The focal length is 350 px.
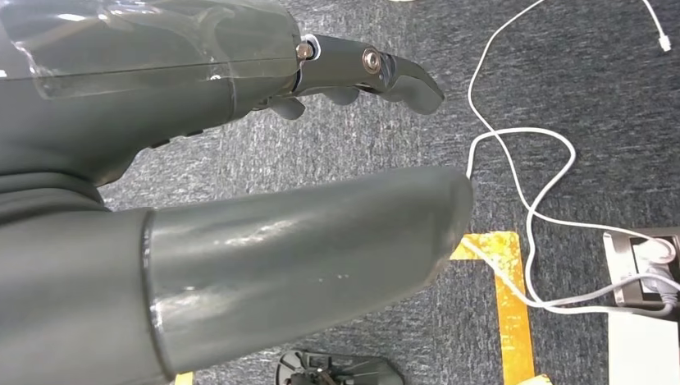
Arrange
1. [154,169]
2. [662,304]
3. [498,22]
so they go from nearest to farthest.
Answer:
1. [662,304]
2. [498,22]
3. [154,169]

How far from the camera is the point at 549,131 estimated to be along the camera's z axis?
0.703 m

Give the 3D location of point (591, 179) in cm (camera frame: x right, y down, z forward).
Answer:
(46.7, -2.4, 64.8)

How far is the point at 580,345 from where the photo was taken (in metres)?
0.581

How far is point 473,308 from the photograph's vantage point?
662 millimetres

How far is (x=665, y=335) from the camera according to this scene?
0.460 m

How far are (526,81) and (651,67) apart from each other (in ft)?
0.702

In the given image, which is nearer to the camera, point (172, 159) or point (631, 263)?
point (631, 263)

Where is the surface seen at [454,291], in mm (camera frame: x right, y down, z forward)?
(222, 192, 684)

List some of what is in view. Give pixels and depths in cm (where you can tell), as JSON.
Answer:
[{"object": "carpeted floor", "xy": [566, 79], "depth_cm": 72.4}, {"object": "white cable", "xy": [528, 178]}]

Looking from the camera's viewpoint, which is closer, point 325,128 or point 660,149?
point 660,149

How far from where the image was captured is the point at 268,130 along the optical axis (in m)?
1.006

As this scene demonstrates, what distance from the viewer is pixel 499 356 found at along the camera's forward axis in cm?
62.1

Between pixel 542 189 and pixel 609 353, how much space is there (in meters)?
0.293

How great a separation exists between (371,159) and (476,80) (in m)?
0.295

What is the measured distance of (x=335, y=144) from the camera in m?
0.903

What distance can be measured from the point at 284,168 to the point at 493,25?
0.618 meters

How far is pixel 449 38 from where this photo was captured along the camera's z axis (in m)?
0.868
